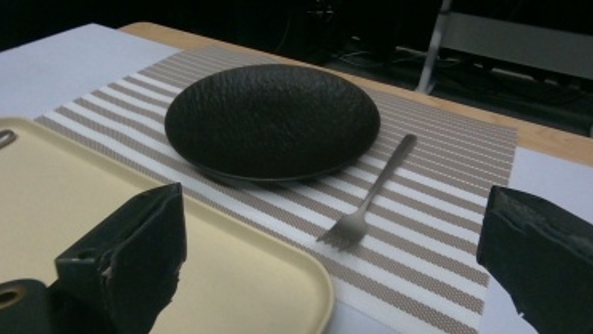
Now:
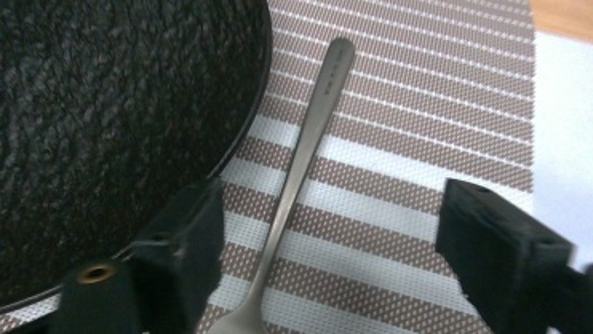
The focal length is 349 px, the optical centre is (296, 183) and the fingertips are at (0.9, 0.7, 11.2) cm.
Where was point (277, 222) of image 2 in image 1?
[373, 191]
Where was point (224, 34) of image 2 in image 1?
[359, 123]
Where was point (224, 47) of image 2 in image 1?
[358, 127]
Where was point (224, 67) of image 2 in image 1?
[357, 132]
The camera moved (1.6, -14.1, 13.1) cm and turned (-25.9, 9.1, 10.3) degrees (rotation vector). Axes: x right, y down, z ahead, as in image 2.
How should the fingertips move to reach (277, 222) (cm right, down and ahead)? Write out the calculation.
Match in image 1: (373, 191)
Lens distortion: small
With the camera's turn undone = (373, 191) rotated by (25.9, -9.1, -10.3) degrees = (306, 15)
Shift in y = 15 − 222 = -207 px
Pixels from centre = 15 − 183 = -168 px
Depth = (focal length × move down − pixels from centre × move ahead) / shift = (349 × (-14.1) − (-168) × 13.1) / (-207) = (-4920.9 − (-2200.8)) / (-207) = -2720.1 / (-207) = 13.1 cm
Right of the camera = (x − centre x) × depth / focal length = (277 − 296) × 13.1 / 349 = -0.7 cm
Down from the camera = (y − centre y) × depth / focal length = (222 − 183) × 13.1 / 349 = 1.5 cm
From the fingertips = (right, down, depth) − fingertips = (-0.7, 1.5, 13.1) − (0.9, 0.7, 11.2) = (-1.6, 0.8, 1.9) cm
Is that point where the fingertips would close? no
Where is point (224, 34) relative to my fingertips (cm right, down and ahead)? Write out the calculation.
Match in image 1: (359, 123)
Lens distortion: small
With the camera's turn undone = (359, 123) rotated by (25.9, -9.1, -10.3) degrees = (279, -72)
Shift in y = -72 − 34 = -106 px
Pixels from centre = -72 − 183 = -255 px
Depth = (focal length × move down − pixels from centre × move ahead) / shift = (349 × (-14.1) − (-255) × 13.1) / (-106) = (-4920.9 − (-3340.5)) / (-106) = -1580.4 / (-106) = 14.9 cm
Right of the camera = (x − centre x) × depth / focal length = (224 − 296) × 14.9 / 349 = -3.1 cm
Down from the camera = (y − centre y) × depth / focal length = (34 − 183) × 14.9 / 349 = -6.4 cm
From the fingertips = (right, down, depth) − fingertips = (-3.1, -6.4, 14.9) − (0.9, 0.7, 11.2) = (-4.0, -7.1, 3.7) cm
Is that point where the fingertips would close? no
